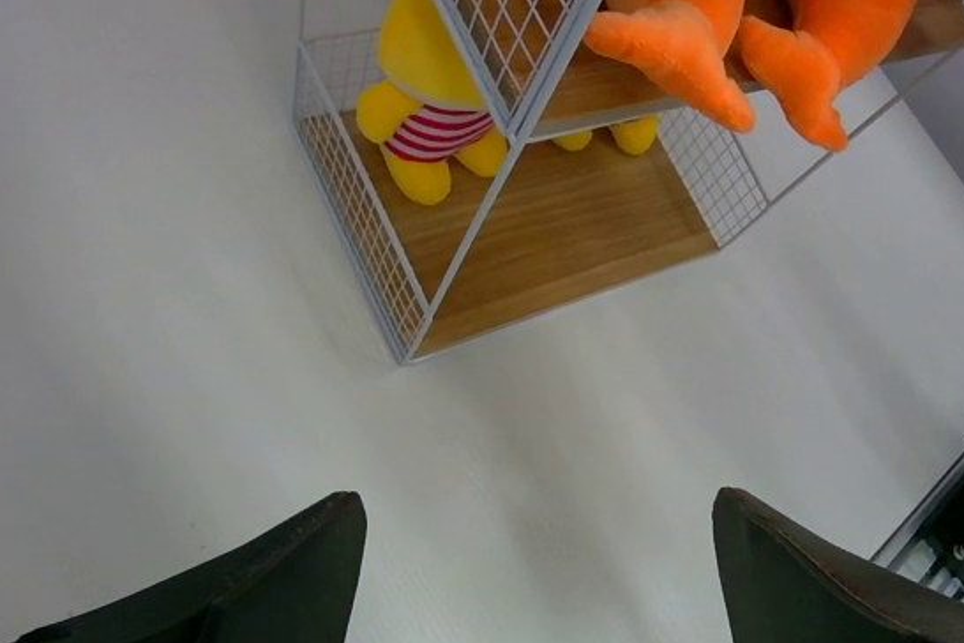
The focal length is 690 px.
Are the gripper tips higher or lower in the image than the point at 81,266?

Lower

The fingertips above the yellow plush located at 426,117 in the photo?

No

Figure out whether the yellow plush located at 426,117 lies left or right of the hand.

Left

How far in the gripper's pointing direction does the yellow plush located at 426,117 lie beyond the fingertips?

34.6 centimetres

